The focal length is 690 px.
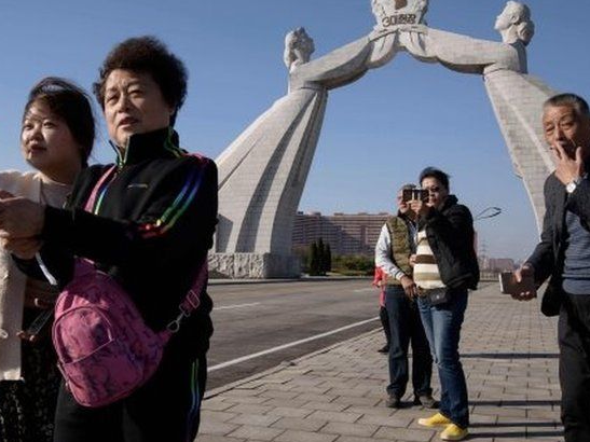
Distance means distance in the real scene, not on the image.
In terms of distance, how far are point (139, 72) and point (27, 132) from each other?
70cm

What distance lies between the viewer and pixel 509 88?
136 feet

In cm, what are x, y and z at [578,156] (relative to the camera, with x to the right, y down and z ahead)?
(135, -31, 349)

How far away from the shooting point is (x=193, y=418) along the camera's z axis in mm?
2040

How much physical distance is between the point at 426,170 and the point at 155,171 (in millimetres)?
4103

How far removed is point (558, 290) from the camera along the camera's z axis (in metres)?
3.77

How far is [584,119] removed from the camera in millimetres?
3539

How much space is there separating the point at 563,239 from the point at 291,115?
134 feet

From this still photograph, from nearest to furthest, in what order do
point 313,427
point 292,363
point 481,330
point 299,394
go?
point 313,427 < point 299,394 < point 292,363 < point 481,330

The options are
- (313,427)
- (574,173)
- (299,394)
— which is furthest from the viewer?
(299,394)

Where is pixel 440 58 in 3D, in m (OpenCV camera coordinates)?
(8.70, -9.80, 43.20)

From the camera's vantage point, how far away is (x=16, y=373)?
2.32 m

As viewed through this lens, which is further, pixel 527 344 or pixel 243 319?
pixel 243 319

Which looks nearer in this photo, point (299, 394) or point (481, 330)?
point (299, 394)

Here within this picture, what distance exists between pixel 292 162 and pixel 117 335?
1647 inches

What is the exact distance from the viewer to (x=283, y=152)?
43912 millimetres

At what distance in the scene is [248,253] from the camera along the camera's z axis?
137 ft

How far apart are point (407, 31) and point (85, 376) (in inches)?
1737

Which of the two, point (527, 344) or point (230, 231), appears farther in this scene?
point (230, 231)

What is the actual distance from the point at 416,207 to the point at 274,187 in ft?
123

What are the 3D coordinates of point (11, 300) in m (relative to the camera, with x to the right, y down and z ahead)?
(-1.01, 0.28, 2.36)

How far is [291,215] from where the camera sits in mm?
44766

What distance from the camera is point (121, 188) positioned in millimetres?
2018
